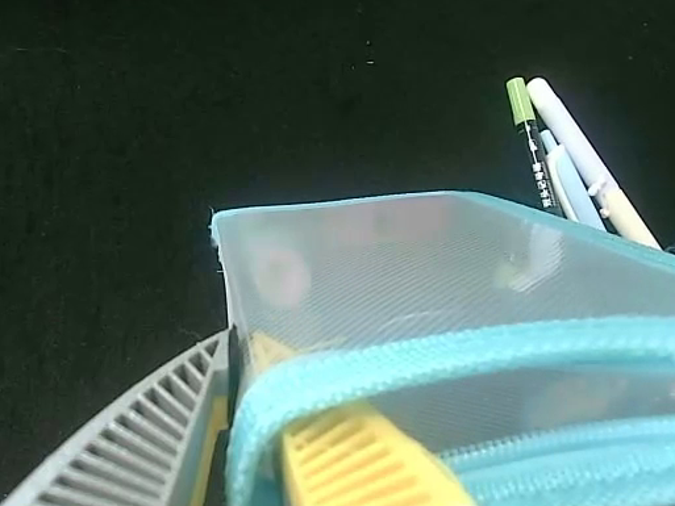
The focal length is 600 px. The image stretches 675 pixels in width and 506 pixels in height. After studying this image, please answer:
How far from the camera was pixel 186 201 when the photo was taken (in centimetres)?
32.4

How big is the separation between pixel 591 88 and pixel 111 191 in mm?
284

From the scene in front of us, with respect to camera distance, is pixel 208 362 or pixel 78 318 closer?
pixel 208 362

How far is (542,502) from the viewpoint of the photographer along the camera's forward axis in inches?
4.28

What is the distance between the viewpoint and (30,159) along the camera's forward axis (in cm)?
32.4

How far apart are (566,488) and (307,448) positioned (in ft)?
0.165

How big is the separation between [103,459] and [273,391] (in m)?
0.029

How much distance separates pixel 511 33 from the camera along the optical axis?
0.374 m

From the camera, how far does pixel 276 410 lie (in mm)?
98

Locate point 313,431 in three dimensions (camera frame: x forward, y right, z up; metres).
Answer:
(0.098, -0.004, -0.029)

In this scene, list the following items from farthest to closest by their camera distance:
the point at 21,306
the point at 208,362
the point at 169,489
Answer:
the point at 21,306
the point at 208,362
the point at 169,489

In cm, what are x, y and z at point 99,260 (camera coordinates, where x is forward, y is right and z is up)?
(30.9, -12.6, -0.4)

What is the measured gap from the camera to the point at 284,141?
341 millimetres

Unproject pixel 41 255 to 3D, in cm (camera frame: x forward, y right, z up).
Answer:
(30.8, -15.6, -0.1)

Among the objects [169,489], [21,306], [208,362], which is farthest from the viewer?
[21,306]

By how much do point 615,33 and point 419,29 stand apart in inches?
4.71

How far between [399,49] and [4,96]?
0.759ft

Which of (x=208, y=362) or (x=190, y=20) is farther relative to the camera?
(x=190, y=20)

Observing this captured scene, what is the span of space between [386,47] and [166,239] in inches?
6.85

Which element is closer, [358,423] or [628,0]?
[358,423]

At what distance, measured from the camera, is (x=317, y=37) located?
362 mm

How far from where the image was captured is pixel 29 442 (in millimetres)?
279

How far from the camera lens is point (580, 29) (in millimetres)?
379
